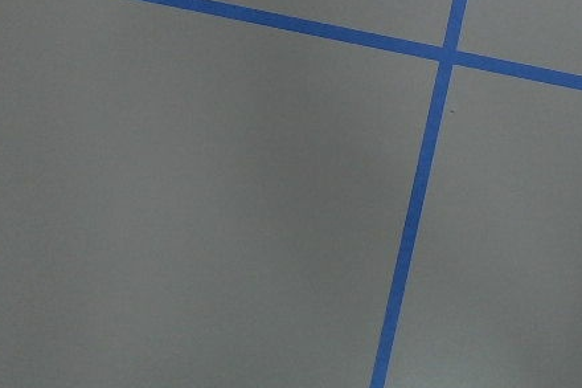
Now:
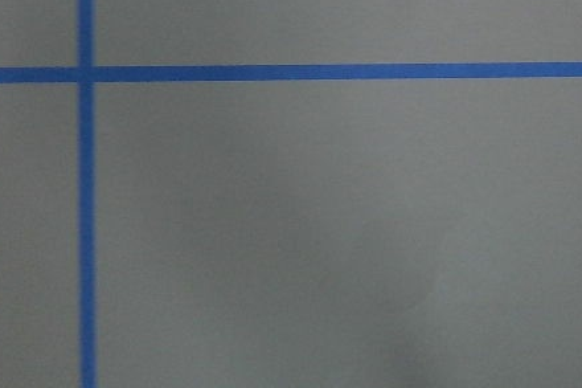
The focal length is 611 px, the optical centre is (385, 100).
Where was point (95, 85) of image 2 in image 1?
[453, 67]
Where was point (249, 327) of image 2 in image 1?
[540, 314]
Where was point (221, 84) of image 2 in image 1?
[564, 88]
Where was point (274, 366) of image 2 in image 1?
[554, 354]
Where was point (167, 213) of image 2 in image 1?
[490, 195]
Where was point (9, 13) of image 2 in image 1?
out of view
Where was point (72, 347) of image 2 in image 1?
[380, 297]
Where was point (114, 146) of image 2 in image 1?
[457, 125]
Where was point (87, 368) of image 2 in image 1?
[389, 319]
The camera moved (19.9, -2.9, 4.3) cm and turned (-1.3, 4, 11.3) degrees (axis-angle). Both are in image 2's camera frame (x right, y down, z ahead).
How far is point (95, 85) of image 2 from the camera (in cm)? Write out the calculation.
Same point in image 1: (453, 67)
Lens distortion: small
With the camera's turn undone = (453, 67) rotated by (1.3, -4, -11.3) degrees = (401, 45)
Disparity in x = 401 - 95 = 306 px
Pixels from centre = 401 - 385 = 16 px
Depth = (focal length * move right - pixels from centre * move ahead) / disparity = (611 * 19.9 - 16 * 4.3) / 306 = (12158.9 - 68.8) / 306 = 12090.1 / 306 = 39.5 cm
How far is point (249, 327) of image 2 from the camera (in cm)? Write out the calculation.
Same point in image 1: (540, 314)
Lens distortion: small
With the camera's turn undone = (540, 314) rotated by (1.3, -4, -11.3) degrees = (531, 266)
Disparity in x = 531 - 249 = 282 px
Pixels from centre = 531 - 385 = 146 px
Depth = (focal length * move right - pixels from centre * move ahead) / disparity = (611 * 19.9 - 146 * 4.3) / 282 = (12158.9 - 627.8) / 282 = 11531.1 / 282 = 40.9 cm
